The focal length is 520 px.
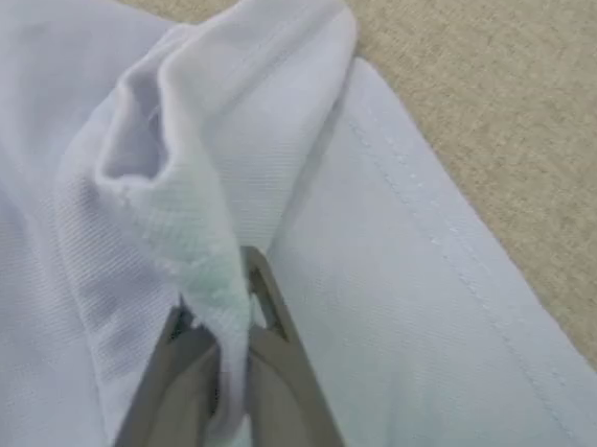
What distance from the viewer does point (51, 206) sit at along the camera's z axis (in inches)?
4.91

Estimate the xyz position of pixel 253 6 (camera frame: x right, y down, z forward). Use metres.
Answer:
(-0.013, -0.063, 0.147)

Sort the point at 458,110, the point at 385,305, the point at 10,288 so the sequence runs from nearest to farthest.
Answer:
the point at 10,288
the point at 385,305
the point at 458,110

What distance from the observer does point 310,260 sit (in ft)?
0.464

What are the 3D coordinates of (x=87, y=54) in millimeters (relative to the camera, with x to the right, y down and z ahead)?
(-60, -48, 139)

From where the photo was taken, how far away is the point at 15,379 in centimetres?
11.6

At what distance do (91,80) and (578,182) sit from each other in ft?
0.511

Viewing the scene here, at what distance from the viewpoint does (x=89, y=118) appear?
0.132 metres

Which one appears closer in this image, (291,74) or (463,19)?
(291,74)

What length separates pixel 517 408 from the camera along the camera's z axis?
141mm

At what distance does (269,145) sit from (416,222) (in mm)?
48

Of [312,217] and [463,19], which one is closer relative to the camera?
[312,217]

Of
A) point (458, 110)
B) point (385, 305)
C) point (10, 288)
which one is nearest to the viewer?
point (10, 288)

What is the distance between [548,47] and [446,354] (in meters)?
0.124

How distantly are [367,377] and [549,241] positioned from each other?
0.075 m

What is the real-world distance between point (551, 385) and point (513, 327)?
0.054 feet

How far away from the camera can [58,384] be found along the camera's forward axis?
0.372ft

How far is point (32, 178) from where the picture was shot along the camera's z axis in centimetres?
12.7

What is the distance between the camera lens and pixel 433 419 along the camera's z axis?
0.137 metres

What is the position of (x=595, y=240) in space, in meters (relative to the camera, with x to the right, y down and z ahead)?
(0.091, 0.005, 0.172)

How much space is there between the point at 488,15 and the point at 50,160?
16.3cm

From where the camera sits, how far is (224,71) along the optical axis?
137 mm

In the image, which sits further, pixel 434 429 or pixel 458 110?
pixel 458 110
